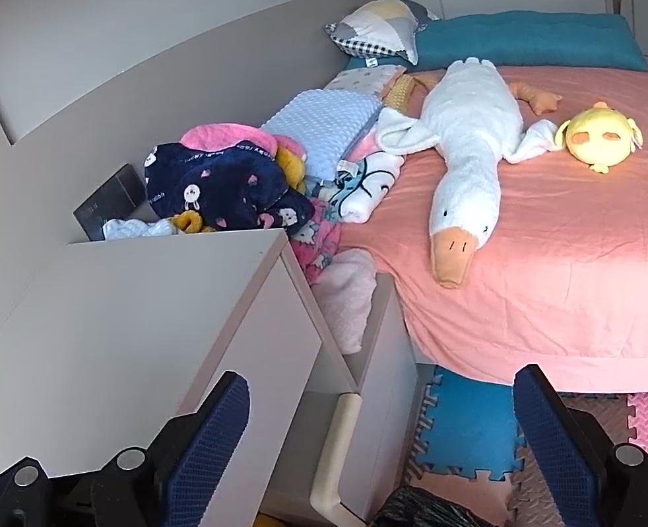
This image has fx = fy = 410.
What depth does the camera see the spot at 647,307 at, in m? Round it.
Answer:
0.61
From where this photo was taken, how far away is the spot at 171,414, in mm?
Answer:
291
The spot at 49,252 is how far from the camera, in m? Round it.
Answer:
0.62
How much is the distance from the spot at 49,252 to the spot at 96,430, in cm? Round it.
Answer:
47
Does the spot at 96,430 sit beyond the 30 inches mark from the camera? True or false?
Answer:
False
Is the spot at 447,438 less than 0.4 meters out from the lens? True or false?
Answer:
False
